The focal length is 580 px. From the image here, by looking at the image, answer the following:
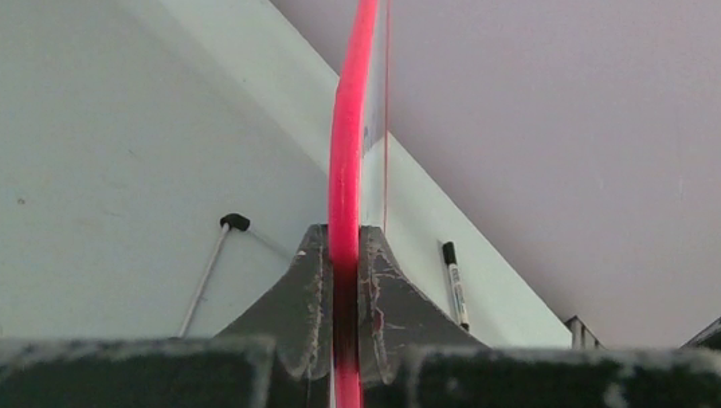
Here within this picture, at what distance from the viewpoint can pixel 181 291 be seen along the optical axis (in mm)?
383

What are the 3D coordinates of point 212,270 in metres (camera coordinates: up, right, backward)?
(-0.047, -0.106, -0.416)

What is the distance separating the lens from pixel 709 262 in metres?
0.796

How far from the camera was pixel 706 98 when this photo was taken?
29.22 inches

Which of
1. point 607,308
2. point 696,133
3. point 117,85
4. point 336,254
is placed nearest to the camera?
point 336,254

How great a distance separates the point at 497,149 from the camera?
0.849m

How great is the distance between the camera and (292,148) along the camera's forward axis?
0.622 metres

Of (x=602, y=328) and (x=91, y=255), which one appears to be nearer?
(x=91, y=255)

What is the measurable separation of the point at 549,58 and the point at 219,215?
0.543 m

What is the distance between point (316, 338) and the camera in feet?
0.266

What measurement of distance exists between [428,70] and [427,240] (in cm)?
28.5

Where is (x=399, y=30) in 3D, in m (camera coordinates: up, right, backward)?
(0.261, 0.058, -0.852)

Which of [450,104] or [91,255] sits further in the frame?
[450,104]

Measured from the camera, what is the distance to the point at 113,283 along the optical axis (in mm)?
350

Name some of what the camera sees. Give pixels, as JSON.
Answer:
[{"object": "whiteboard", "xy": [355, 86]}]

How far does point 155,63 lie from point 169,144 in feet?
0.360

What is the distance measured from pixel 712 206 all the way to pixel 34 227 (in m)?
0.795

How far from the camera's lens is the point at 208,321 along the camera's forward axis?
0.384 metres
